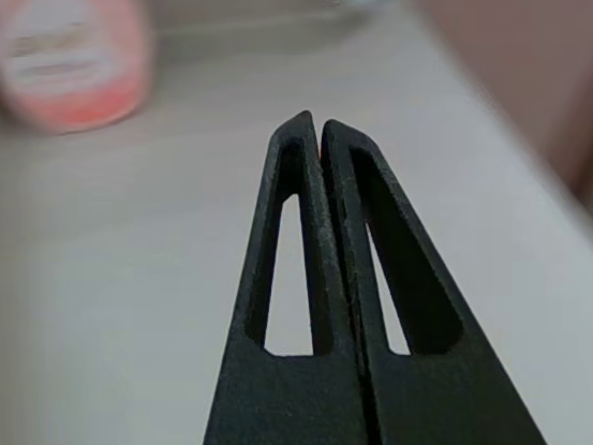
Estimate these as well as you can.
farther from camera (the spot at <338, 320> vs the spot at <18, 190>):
spot at <18, 190>
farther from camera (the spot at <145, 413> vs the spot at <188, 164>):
spot at <188, 164>
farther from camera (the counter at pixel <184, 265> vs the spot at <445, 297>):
counter at pixel <184, 265>
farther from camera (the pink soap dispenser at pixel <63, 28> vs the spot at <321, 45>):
spot at <321, 45>
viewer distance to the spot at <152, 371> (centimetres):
38.3
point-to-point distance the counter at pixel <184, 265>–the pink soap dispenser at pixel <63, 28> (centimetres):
16.9
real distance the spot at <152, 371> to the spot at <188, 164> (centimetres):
15.6
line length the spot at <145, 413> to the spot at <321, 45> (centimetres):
33.7
